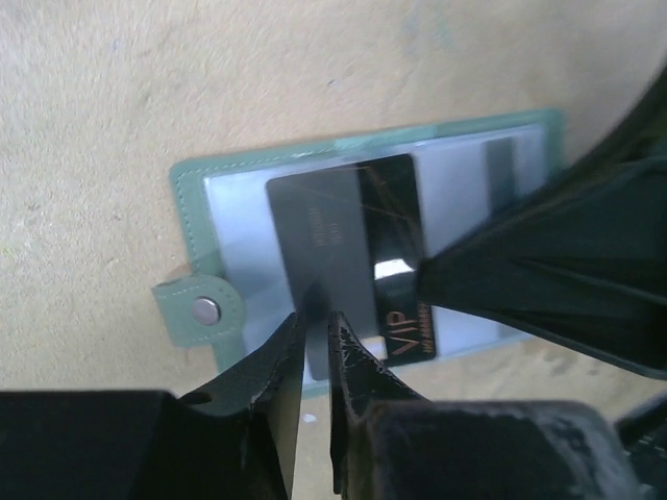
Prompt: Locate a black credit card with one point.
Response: (344, 234)

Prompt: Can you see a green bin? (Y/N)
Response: N

